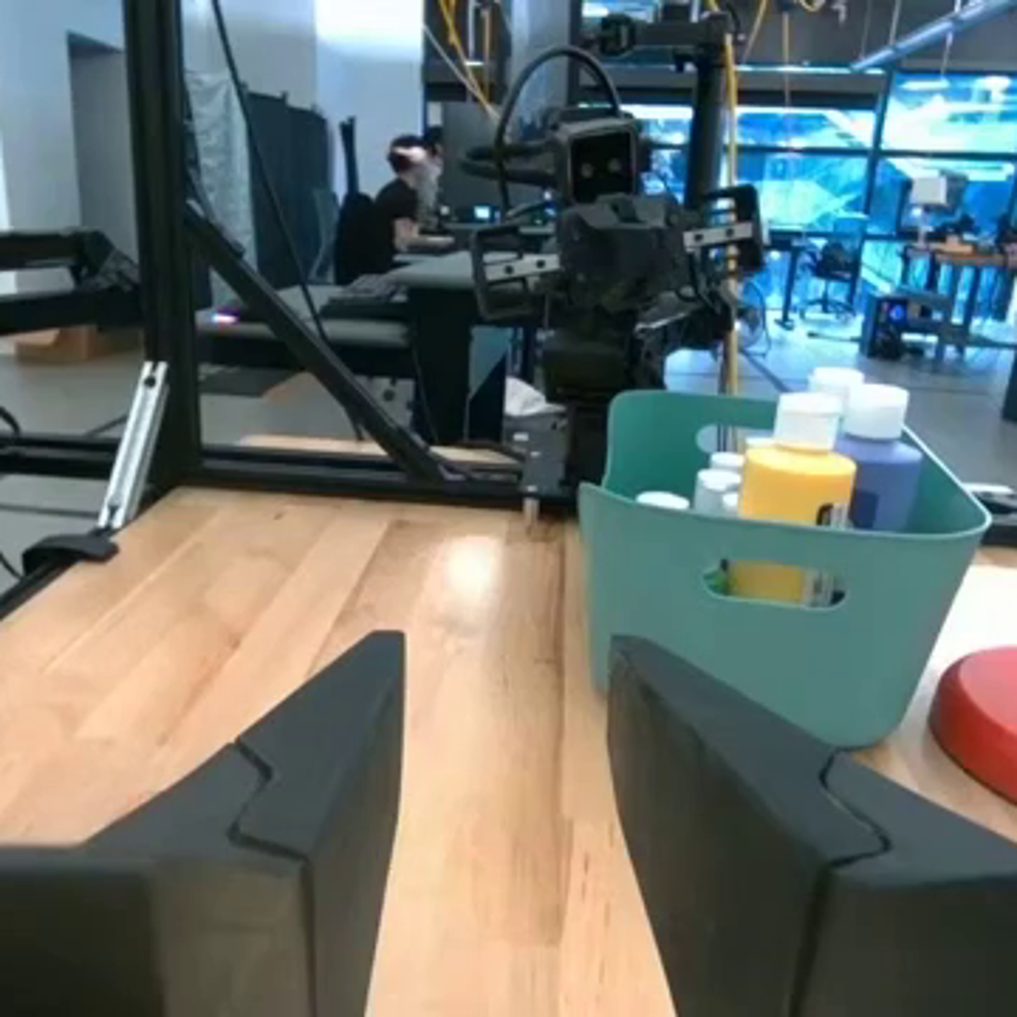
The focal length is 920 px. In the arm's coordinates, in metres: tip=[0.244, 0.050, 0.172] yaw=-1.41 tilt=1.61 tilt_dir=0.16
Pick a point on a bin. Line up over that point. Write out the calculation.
Bin: pixel (783, 622)
Going straight down, the gripper lands: below the picture
Error right in the picture: about 0.149 m
Error up in the picture: about 0.273 m
Picture right, in the arm's axes = (cos(yaw), sin(yaw)) = (cos(-1.41), sin(-1.41)) = (0.160, -0.987)
Picture up, in the arm's axes = (-sin(yaw), cos(yaw)) = (0.987, 0.160)
Move = error right * picture right + error up * picture up = 0.149 * (0.160, -0.987) + 0.273 * (0.987, 0.160) = (0.293, -0.103) m
Target = tip + move = (0.244, 0.050) + (0.293, -0.103) = (0.537, -0.053) m
Distance to move = sqrt(0.293^2 + (-0.103)^2) = 0.311 m
Lined up to begin with (within 0.02 m)? 0.311 >= 0.02, so no
